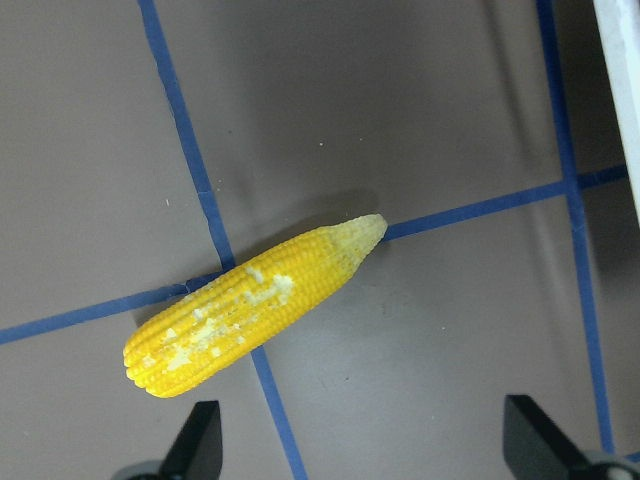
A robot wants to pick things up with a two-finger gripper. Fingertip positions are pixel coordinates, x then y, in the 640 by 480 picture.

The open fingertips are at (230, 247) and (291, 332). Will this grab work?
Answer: Yes

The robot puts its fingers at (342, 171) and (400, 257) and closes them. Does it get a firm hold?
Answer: No

